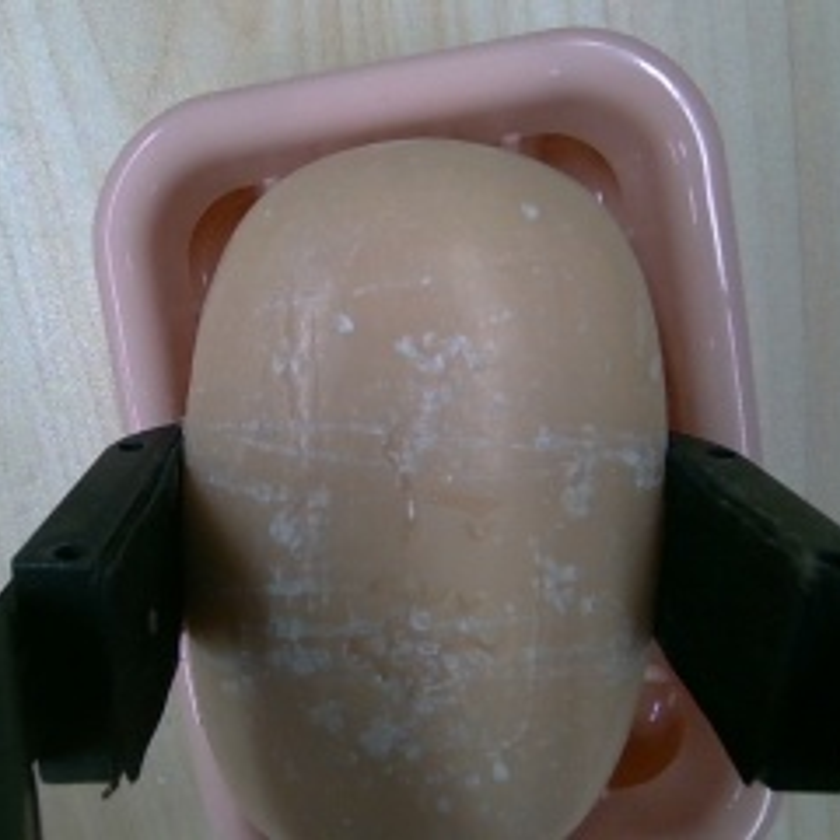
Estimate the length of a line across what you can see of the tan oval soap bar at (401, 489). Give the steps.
True span: about 5.1 cm
Opposite edges: (187, 489), (659, 489)
Span in the image = 659 - 187 = 472 px
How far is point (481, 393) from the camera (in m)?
0.07
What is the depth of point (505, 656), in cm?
7.4
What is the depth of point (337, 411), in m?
0.07
